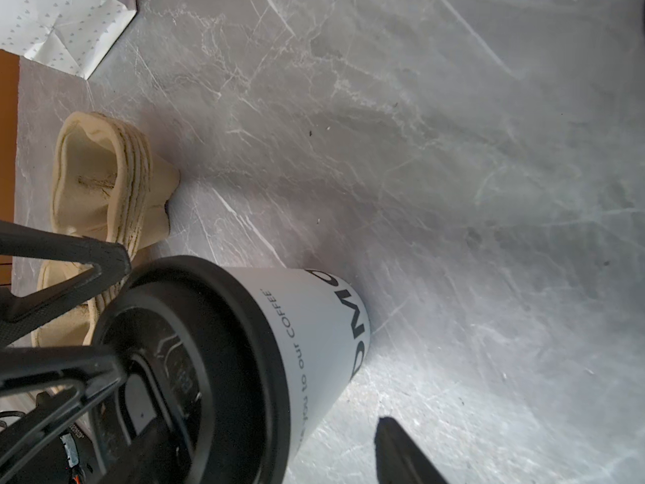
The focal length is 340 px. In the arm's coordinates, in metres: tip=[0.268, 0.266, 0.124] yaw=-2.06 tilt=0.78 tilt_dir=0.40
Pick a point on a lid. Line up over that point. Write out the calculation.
Lid: pixel (236, 347)
Going straight down, the gripper lands at: (269, 435)
Offset right in the image ≈ -0.010 m
Offset up in the image ≈ 0.022 m
Image right, in the arm's axes = (cos(yaw), sin(yaw)) = (cos(-2.06), sin(-2.06)) = (-0.470, -0.883)
Image up, in the arm's axes = (-sin(yaw), cos(yaw)) = (0.883, -0.470)
Move = offset right * image right + offset up * image up = -0.010 * (-0.470, -0.883) + 0.022 * (0.883, -0.470) = (0.024, -0.002) m
New position = tip + move = (0.268, 0.266) + (0.024, -0.002) = (0.292, 0.264) m
Distance to move = sqrt(0.024^2 + (-0.002)^2) = 0.024 m
Already lined up (within 0.02 m)? 0.024 >= 0.02, so no
